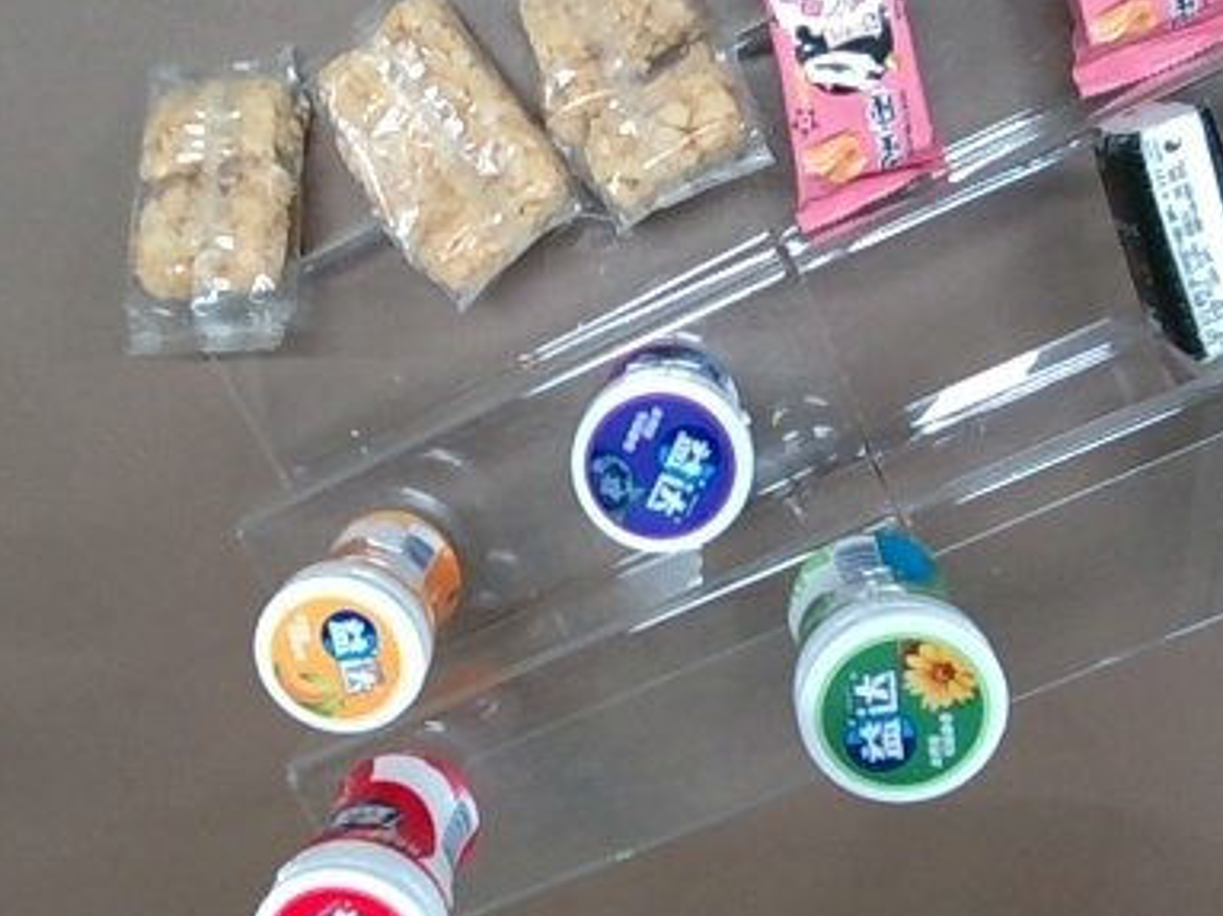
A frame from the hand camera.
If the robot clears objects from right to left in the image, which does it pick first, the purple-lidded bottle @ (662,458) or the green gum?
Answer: The green gum.
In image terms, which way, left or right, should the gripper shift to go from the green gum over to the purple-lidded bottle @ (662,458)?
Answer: Left.
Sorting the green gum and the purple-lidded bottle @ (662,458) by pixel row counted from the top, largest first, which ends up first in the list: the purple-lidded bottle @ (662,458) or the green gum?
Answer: The green gum.
